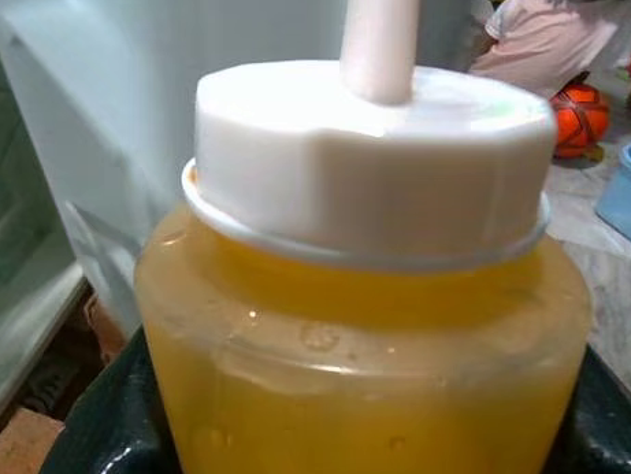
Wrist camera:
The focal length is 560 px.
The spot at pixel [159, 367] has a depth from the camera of 0.059 meters.
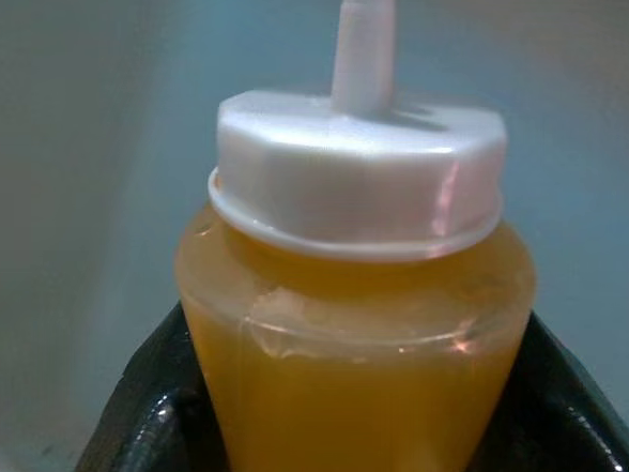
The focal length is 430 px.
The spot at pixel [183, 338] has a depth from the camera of 0.064 meters.
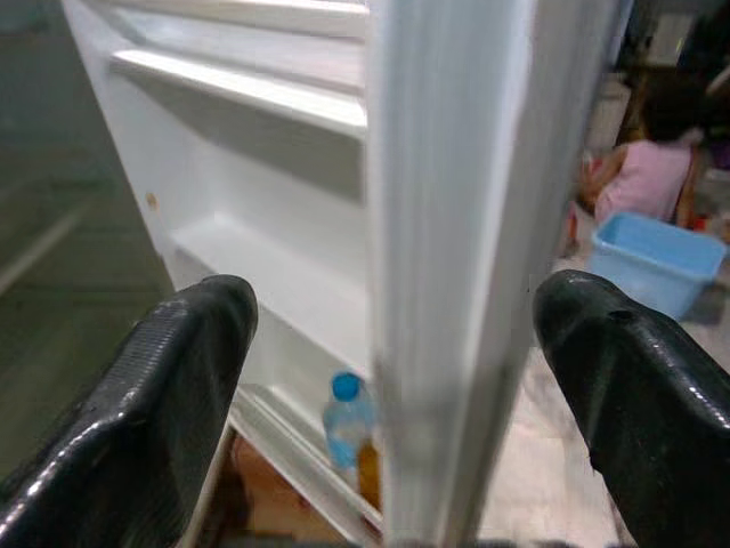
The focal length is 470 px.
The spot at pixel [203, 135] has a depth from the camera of 0.497 meters.
